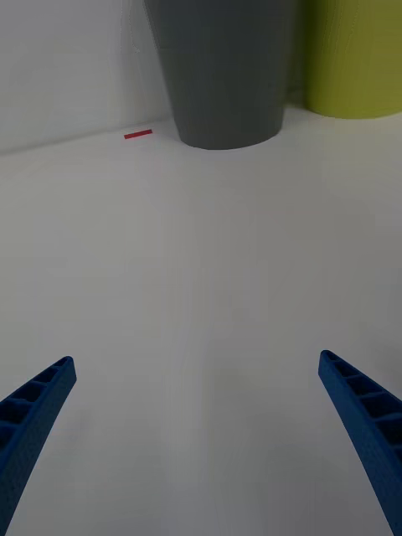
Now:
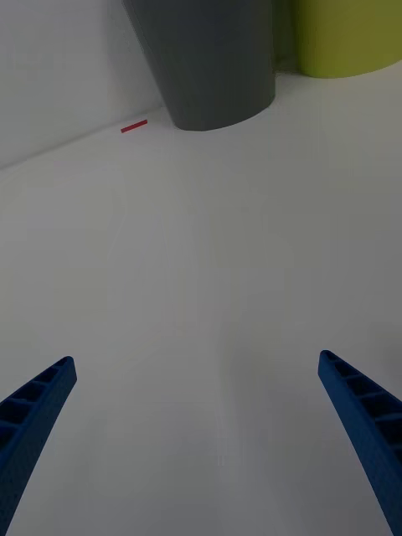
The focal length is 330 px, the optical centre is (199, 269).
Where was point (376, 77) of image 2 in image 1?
[380, 124]
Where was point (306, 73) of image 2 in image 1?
[314, 110]
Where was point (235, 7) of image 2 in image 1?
[259, 36]
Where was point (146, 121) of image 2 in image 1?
[150, 131]
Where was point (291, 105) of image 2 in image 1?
[298, 138]
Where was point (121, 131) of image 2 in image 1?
[124, 136]
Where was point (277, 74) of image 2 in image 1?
[287, 105]
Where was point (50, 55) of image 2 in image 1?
[63, 50]
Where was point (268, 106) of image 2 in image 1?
[275, 135]
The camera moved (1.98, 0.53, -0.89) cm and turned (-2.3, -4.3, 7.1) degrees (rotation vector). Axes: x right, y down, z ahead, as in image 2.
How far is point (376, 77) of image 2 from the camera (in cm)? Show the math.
Match in image 1: (380, 124)
Lens distortion: small
Without the rotation = (380, 124) rotated by (2.3, 4.3, -7.1) degrees = (396, 77)
Shift in x = 396 - 376 = 20 px
Pixels from centre = 396 - 199 = 197 px
Depth = (focal length * move right - pixels from centre * move ahead) / shift = (330 * 1.98 - 197 * (-0.89)) / 20 = (653.4 - (-175.33)) / 20 = 828.73 / 20 = 41.4 cm
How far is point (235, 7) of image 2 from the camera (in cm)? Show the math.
Match in image 1: (259, 36)
Lens distortion: too large to triangulate
Depth by eye: about 34.6 cm
